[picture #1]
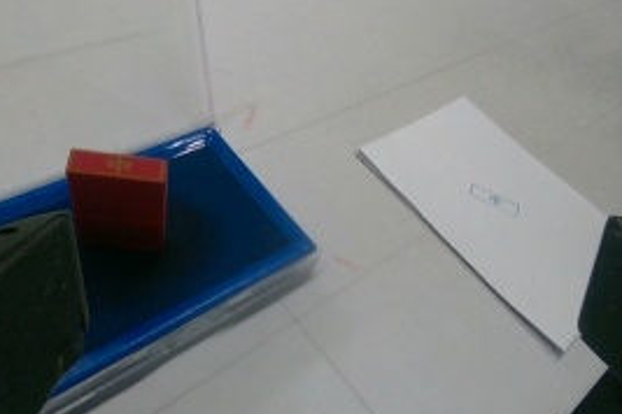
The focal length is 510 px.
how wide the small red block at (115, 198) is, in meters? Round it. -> 0.03 metres
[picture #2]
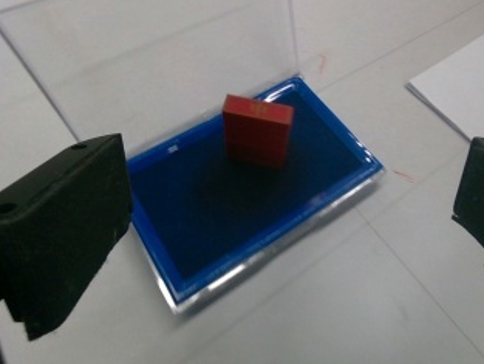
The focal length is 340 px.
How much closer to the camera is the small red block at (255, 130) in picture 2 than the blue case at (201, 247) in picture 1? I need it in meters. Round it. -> 0.05 metres
